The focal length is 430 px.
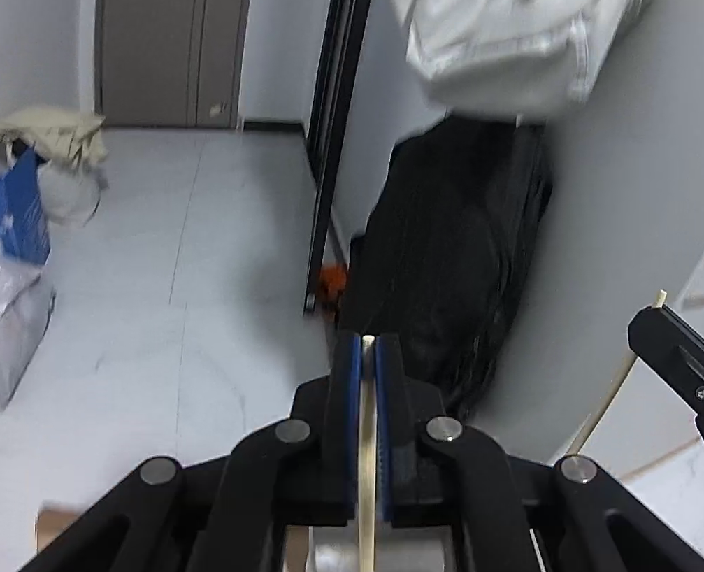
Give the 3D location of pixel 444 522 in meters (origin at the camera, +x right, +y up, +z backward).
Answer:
(0.016, -0.043, -0.069)

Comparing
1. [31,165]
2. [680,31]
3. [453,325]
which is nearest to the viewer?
[680,31]

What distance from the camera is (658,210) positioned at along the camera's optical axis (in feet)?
0.99

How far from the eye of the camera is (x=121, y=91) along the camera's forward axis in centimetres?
183.3

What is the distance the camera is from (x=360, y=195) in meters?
1.11

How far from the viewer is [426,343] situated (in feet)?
1.58

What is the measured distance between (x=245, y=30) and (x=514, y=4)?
6.522 feet

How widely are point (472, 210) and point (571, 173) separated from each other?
123 mm

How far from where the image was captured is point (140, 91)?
6.117ft

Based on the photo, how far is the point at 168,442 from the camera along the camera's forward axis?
780 millimetres

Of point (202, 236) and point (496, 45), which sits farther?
point (202, 236)

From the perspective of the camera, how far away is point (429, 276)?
45.2 cm

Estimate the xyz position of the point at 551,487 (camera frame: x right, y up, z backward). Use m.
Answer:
(0.037, -0.038, -0.068)

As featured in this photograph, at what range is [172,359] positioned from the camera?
3.095 feet

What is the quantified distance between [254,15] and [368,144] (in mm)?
1326

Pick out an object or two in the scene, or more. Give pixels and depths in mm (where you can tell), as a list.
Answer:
- pale wooden chopstick (367,500)
- white bag (519,3): 250 mm

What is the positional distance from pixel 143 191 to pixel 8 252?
690 millimetres

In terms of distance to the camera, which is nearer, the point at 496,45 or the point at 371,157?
the point at 496,45
